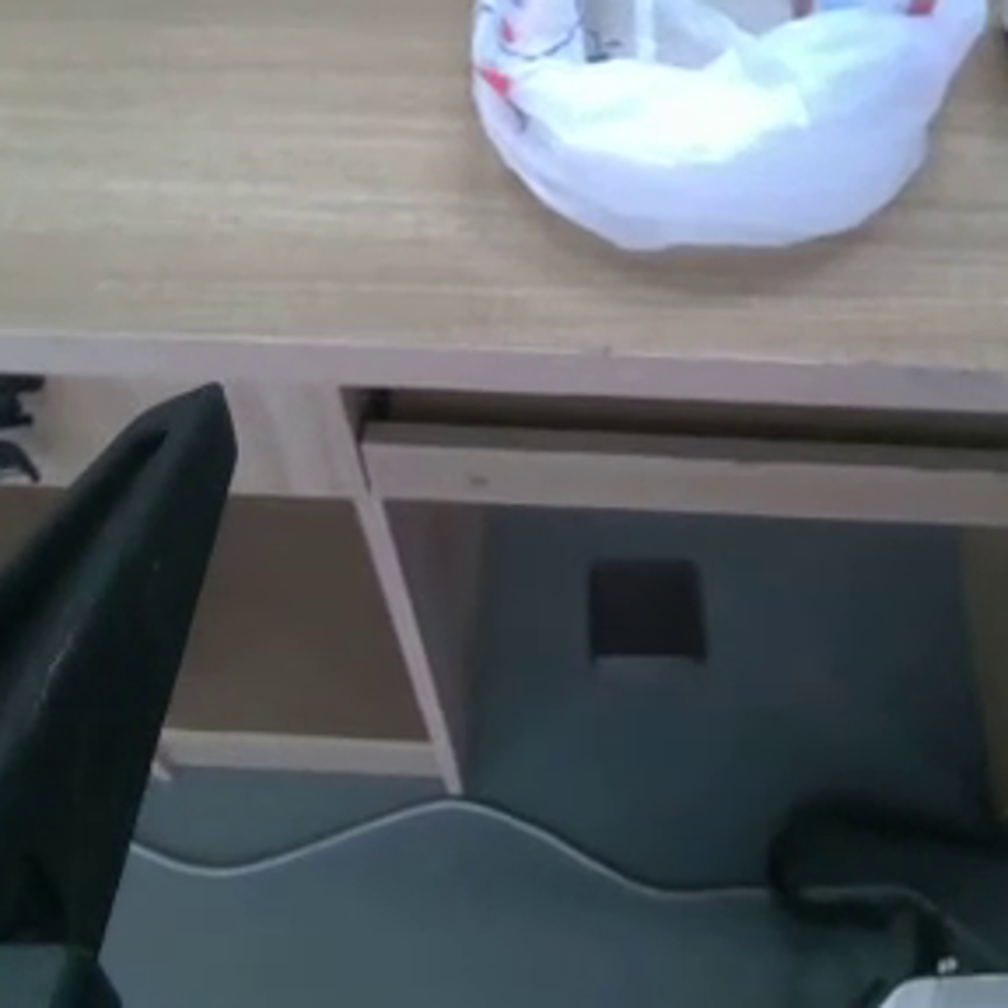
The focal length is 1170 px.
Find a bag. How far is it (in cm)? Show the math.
Position in the image: (712, 124)
Endpoints: (474, 31), (978, 31)
Apparent size = 978 - 474 = 504 px
Actual size ≈ 19.9 cm
Distance from the camera = focal length * actual size / apparent size = 1170 * 19.9 / 504 = 46.2 cm
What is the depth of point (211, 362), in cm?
47.1
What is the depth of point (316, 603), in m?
1.048
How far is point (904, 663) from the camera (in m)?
1.162
